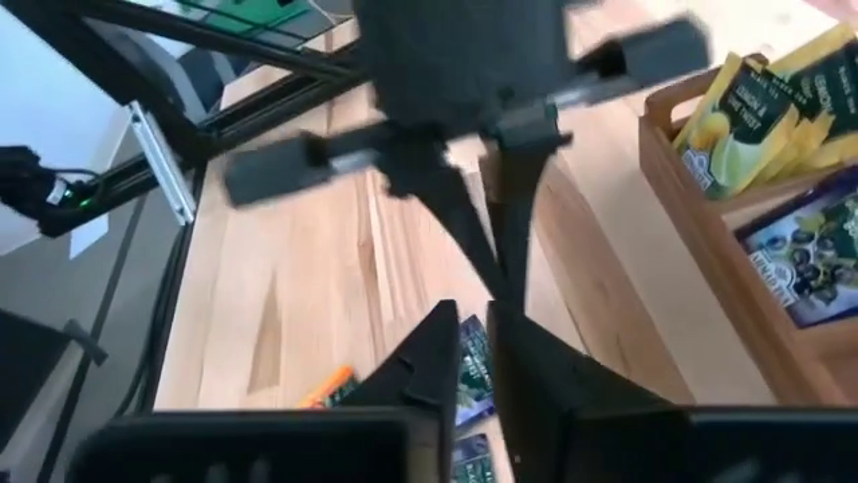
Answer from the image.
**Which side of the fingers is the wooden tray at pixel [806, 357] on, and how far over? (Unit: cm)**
14.5 cm to the right

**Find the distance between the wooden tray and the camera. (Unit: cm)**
18.2 cm

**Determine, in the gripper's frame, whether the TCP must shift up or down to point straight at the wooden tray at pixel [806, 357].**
down

